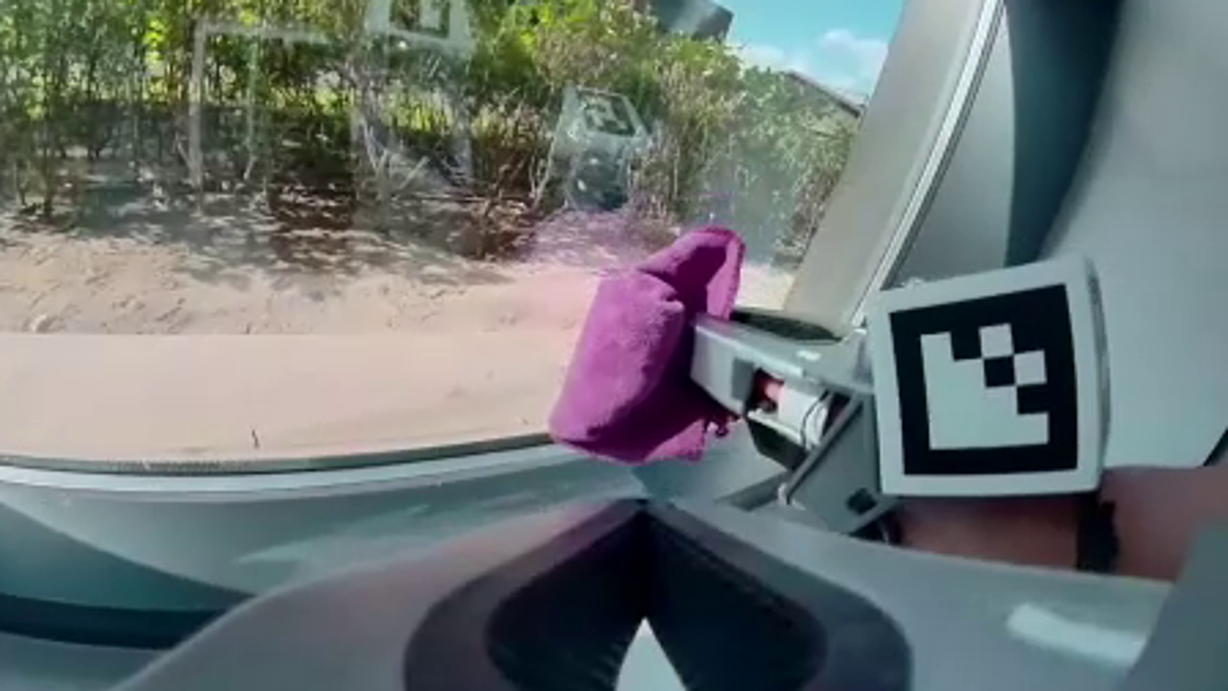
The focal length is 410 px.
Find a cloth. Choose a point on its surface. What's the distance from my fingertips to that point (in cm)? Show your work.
Where the fingertips would meet: pixel (664, 485), depth: about 11.0 cm
Cloth: pixel (648, 352), depth: about 20.5 cm
Ahead = object depth - fingertip depth = 20.5 - 11.0 = 9.5 cm
Right of the fingertips: about -0.2 cm
Down from the fingertips: about -2.5 cm
Distance = sqrt(ahead^2 + right^2 + down^2) = sqrt(9.5^2 + (-0.2)^2 + (-2.5)^2) = 9.8 cm
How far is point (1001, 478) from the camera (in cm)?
8.5
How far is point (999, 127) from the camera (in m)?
0.29
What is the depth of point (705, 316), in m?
0.21
